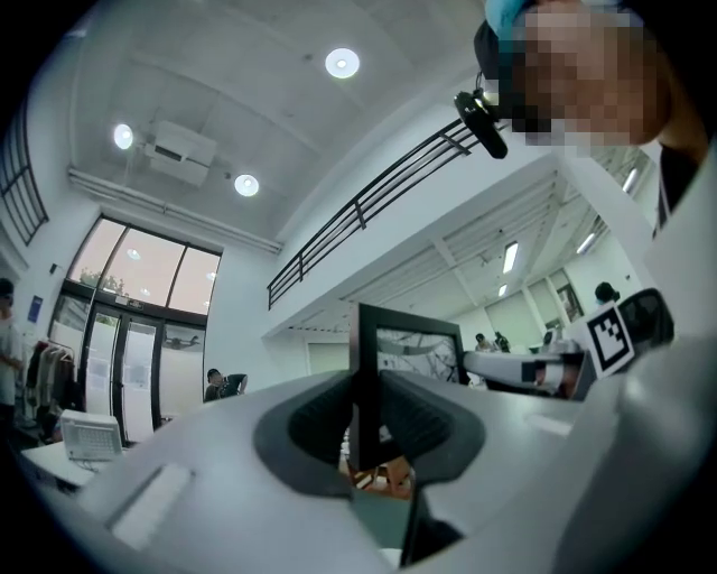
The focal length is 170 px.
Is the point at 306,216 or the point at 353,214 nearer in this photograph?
the point at 353,214

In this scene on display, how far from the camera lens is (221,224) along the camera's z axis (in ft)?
10.39

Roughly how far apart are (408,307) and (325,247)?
2.67 meters

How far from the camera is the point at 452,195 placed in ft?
4.30

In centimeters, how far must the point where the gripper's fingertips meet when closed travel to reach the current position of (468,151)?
231.4

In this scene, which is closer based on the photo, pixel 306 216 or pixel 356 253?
pixel 356 253

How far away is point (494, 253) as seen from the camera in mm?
2585

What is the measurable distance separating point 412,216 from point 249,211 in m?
4.72

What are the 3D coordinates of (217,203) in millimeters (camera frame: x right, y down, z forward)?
(-3779, -2102, 3362)

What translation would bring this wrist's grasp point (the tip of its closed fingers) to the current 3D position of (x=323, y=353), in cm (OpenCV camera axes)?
(-111.9, 192.6, 438.8)

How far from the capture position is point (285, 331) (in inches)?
153.20

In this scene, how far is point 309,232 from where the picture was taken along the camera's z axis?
3475 mm

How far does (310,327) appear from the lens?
13.899ft

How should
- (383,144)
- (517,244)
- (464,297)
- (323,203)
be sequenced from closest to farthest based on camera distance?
(517,244) → (383,144) → (323,203) → (464,297)

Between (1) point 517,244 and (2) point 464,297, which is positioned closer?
(1) point 517,244

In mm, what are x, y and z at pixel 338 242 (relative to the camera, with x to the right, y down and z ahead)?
(-357, -621, 2492)

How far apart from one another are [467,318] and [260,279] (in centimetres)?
694.6

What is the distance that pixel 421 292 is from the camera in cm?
345.9

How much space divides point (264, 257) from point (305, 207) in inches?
72.66

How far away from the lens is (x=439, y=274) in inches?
112.13

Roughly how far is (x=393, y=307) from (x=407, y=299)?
44.0cm

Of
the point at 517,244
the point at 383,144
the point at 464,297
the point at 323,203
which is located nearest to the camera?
the point at 517,244

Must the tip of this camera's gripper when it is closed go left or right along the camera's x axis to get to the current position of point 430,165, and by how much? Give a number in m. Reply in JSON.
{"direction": "right", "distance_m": 0.839}

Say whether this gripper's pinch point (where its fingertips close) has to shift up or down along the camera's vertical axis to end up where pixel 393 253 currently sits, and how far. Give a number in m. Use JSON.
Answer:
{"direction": "up", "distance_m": 0.361}

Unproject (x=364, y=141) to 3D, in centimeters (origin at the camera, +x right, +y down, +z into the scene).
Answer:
(3.9, -269.9, 264.9)

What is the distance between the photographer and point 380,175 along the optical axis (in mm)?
2196

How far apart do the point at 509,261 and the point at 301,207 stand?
432.9 cm
